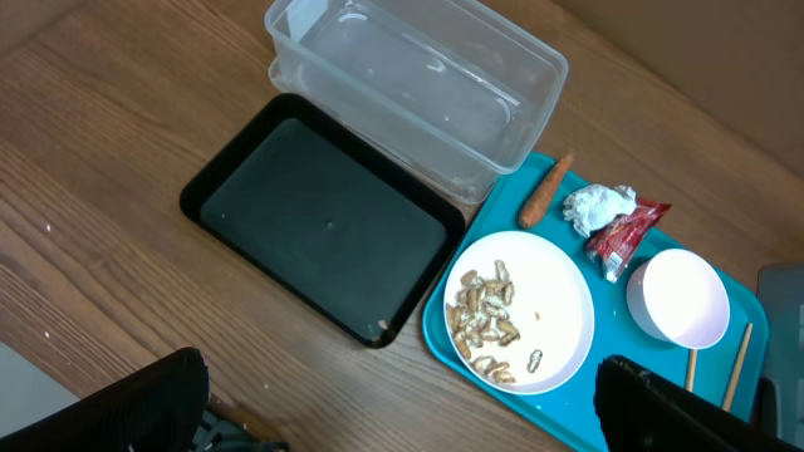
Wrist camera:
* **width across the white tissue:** 5.2cm
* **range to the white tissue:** 51.2cm
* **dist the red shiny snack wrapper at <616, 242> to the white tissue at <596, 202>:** 5.8cm
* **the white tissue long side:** 8.8cm
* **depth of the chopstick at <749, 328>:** 54.4cm
